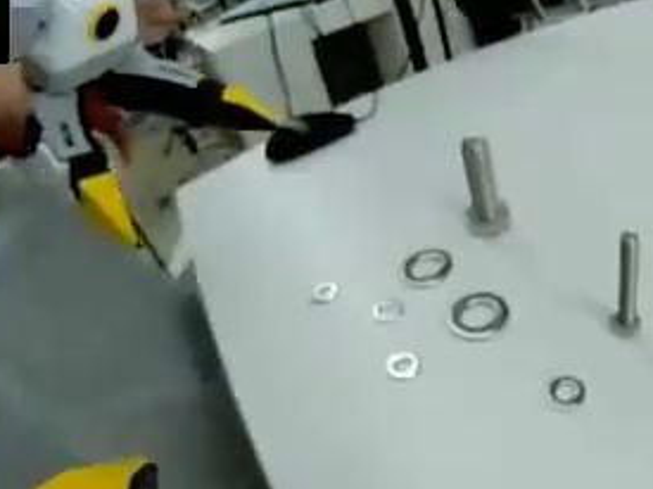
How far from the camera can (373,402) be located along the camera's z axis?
10.13 inches

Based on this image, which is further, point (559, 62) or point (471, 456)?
point (559, 62)

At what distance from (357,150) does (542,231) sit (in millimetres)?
259

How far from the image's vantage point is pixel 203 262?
1.484ft

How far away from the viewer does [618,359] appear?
0.708 ft

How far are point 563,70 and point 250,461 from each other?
55.2 centimetres

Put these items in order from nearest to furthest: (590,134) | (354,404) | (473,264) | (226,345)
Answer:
(354,404) → (473,264) → (226,345) → (590,134)

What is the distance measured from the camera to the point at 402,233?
0.374m

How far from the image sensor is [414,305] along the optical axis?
0.306m

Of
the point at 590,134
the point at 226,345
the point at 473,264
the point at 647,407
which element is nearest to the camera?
the point at 647,407

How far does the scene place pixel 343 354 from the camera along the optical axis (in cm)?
29.4

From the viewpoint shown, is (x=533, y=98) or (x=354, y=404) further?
(x=533, y=98)

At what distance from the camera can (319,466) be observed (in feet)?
0.772

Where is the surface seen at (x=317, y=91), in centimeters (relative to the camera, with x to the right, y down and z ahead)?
(-5.2, -64.6, 206.9)

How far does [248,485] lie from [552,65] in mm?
590

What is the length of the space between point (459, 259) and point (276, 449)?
16.9 centimetres

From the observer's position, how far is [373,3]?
6.124 feet

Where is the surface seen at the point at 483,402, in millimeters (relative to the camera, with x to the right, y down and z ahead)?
(75, 78, 230)

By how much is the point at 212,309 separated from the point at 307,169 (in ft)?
0.688

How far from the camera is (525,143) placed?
0.423 metres

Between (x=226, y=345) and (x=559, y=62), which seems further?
(x=559, y=62)

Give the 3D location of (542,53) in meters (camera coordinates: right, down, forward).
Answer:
(0.294, -0.272, 0.624)

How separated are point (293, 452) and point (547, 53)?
61.8 centimetres
